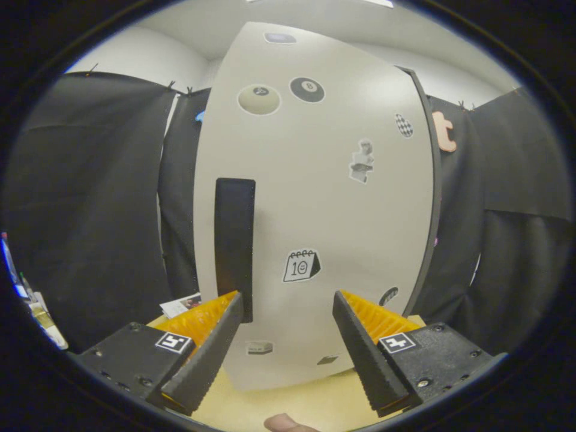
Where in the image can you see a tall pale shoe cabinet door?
(315, 198)

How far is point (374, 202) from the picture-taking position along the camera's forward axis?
0.730 feet

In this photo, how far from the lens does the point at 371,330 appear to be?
85 mm

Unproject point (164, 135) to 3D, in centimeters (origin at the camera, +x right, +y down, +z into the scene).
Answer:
(-69.8, -53.3, 87.0)

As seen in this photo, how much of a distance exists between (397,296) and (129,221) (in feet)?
3.538

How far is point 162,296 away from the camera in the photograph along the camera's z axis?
2.868 ft

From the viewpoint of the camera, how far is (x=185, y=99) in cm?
91.2

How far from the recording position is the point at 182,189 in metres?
0.901

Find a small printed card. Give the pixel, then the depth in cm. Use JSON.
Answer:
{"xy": [181, 305], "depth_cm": 56.8}

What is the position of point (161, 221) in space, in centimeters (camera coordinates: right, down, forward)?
(-69.0, 2.5, 91.4)

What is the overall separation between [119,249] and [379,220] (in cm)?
104.4

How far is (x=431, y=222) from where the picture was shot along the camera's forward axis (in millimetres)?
271

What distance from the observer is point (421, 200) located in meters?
0.256

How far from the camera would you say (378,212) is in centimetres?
22.7

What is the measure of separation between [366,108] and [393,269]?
0.856 ft

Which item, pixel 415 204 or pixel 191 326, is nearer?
pixel 191 326

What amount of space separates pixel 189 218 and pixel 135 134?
61.6cm

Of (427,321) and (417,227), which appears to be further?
(427,321)

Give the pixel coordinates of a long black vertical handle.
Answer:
[234,246]

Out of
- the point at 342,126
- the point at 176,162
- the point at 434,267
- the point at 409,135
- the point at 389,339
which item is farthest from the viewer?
the point at 176,162
